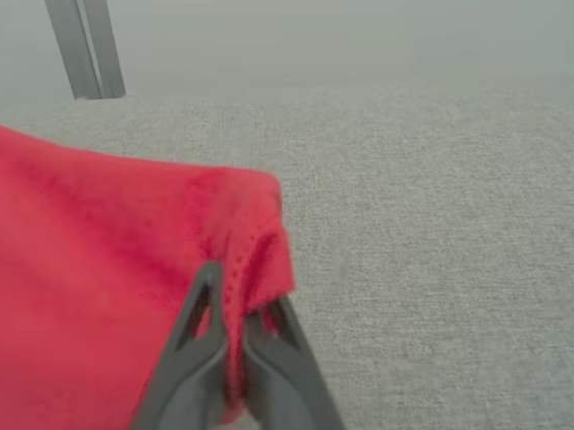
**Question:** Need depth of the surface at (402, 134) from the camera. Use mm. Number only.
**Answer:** 333

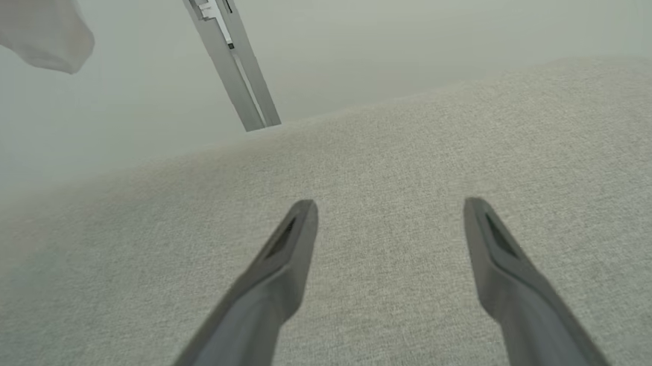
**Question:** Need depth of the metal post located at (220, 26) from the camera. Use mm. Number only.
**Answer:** 682

